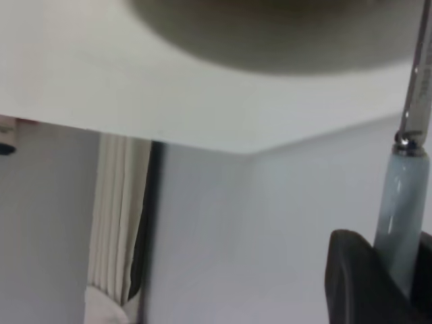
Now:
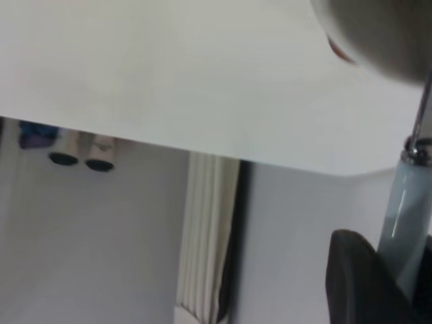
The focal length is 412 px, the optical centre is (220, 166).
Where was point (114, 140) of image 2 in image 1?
[16, 121]
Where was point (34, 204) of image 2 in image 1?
out of view
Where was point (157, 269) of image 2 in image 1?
[68, 253]
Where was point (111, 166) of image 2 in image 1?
[13, 149]
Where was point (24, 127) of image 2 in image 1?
out of view
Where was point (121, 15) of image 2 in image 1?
out of view
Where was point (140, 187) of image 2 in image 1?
[46, 169]
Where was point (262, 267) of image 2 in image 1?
[173, 242]
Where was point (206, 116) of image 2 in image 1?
[102, 91]
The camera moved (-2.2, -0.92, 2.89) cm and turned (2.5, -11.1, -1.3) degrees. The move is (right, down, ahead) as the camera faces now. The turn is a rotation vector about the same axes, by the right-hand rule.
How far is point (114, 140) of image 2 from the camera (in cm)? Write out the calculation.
Same point in image 1: (16, 121)
Lens distortion: small
Without the rotation = (16, 121) rotated by (-2.5, 11.1, 1.3) degrees = (109, 138)
Disparity in x = 109 - 114 = -5 px, too small to triangulate
Depth: about 146.9 cm
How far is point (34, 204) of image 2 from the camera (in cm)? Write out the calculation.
Same point in image 1: out of view, so can't triangulate
Depth: about 141.1 cm
